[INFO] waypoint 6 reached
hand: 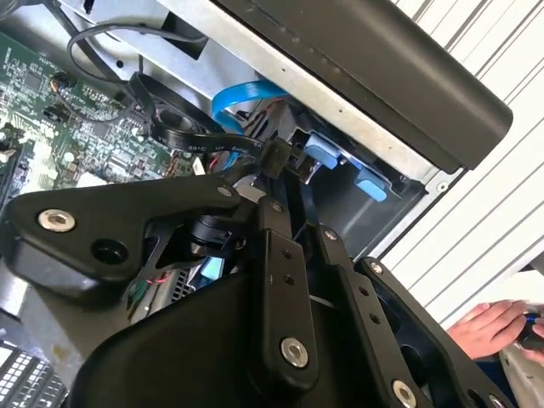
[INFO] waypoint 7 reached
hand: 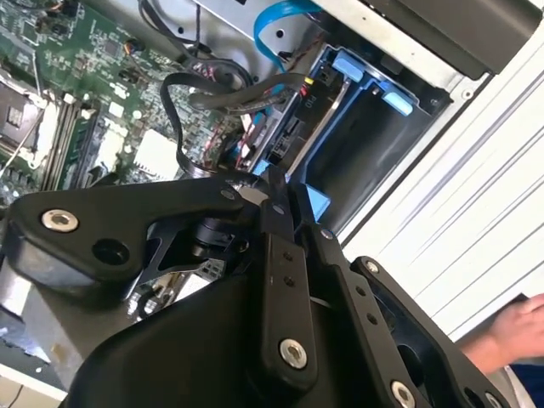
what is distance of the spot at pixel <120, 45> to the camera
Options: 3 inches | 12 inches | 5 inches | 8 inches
12 inches
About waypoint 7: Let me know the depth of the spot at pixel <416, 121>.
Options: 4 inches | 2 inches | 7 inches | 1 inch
7 inches
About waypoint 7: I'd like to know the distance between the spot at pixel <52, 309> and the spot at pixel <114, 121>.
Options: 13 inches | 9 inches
13 inches
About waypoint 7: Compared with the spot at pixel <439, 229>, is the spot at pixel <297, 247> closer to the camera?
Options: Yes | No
Yes
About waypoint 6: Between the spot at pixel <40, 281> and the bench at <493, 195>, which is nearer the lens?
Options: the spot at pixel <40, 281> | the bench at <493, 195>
the spot at pixel <40, 281>
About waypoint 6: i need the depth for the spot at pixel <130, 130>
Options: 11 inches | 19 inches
11 inches
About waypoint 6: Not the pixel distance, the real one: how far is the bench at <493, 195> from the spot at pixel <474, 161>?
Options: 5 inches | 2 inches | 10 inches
10 inches
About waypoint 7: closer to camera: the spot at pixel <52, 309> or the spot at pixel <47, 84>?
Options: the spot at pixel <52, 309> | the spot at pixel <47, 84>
the spot at pixel <52, 309>
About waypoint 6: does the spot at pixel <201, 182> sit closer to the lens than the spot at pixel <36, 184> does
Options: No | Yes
Yes
